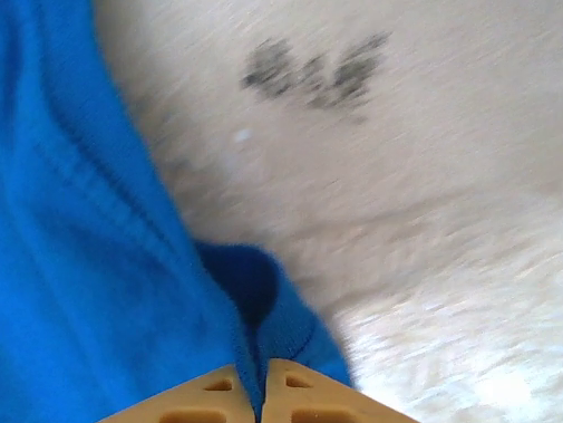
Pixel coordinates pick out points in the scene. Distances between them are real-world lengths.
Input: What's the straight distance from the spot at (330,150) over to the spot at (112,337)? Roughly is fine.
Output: About 0.07 meters.
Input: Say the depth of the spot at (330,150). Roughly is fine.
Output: About 0.10 meters.
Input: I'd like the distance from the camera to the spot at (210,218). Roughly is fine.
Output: About 0.11 meters.
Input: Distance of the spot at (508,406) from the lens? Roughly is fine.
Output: About 0.11 meters.
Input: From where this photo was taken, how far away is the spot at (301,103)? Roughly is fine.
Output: About 0.10 meters.
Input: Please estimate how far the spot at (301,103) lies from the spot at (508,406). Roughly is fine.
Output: About 0.09 meters.
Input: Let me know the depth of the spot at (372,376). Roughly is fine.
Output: About 0.11 meters.
